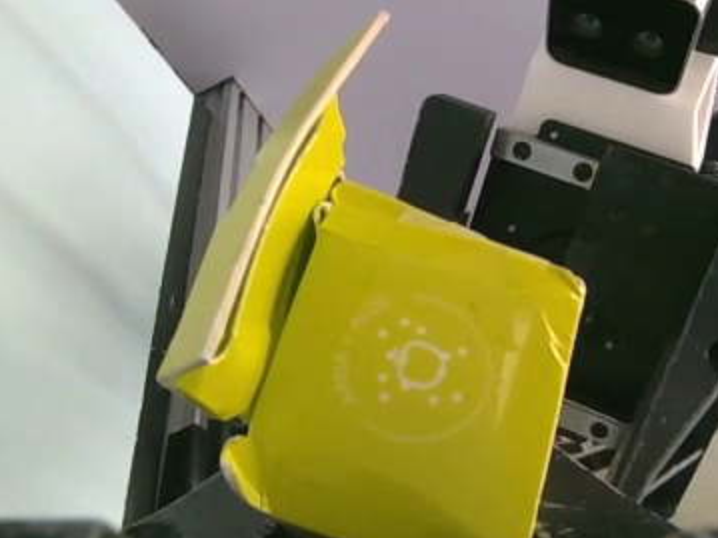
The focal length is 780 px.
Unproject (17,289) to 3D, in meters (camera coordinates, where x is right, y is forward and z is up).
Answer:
(-0.158, 0.372, -0.010)

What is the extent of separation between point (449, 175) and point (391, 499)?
0.175 meters

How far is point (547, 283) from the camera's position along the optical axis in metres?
0.081

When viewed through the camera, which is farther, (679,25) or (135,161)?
(135,161)

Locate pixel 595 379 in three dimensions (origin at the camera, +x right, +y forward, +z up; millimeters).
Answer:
(68, 219, -32)

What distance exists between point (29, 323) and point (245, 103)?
0.406 m

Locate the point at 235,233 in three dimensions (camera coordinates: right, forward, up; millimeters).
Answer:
(-13, 84, 4)

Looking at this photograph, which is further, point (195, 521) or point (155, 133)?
point (155, 133)

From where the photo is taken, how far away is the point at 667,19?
208 mm

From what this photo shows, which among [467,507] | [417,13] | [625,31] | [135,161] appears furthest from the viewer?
[417,13]

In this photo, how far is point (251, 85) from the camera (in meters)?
0.731

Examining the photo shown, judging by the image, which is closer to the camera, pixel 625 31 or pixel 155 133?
pixel 625 31

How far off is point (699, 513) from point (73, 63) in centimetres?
425.8

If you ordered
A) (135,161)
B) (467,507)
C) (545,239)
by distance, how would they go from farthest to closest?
(135,161), (545,239), (467,507)

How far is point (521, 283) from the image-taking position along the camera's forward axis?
0.265 ft

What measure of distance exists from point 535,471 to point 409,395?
14mm

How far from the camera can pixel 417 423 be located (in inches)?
2.97

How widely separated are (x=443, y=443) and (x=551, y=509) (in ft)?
0.054

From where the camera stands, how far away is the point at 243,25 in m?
0.688

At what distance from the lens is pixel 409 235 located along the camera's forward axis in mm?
84

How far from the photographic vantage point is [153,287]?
474 mm

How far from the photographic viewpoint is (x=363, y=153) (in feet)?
2.604

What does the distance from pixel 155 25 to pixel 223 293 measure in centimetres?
65.5
